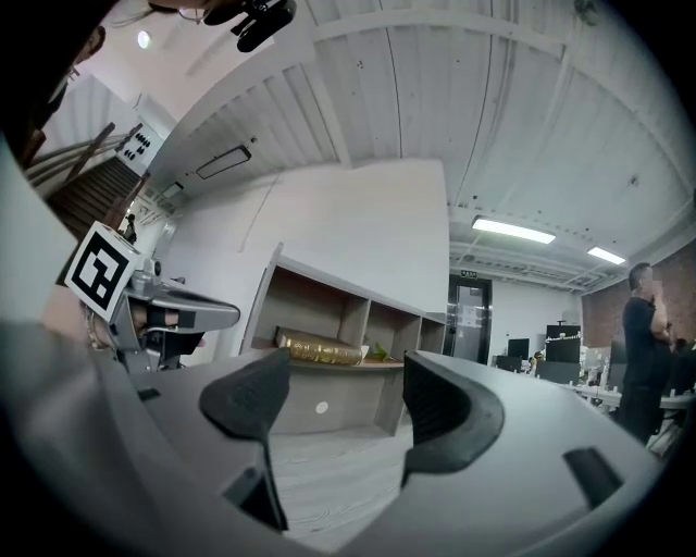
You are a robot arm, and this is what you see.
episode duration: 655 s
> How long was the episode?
655 seconds
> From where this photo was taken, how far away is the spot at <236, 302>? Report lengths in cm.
137 centimeters.
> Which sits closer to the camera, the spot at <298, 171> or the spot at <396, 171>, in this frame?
The spot at <396, 171>.
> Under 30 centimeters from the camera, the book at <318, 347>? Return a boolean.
False
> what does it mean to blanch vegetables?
Boil briefly, then chill in ice water
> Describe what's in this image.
A fisheye view past two dark gripper fingers toward a grey shelving unit, in an office-like room with monitors on desks and a person in dark clothes standing at the right.
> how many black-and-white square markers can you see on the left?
There is one square marker clearly visible.
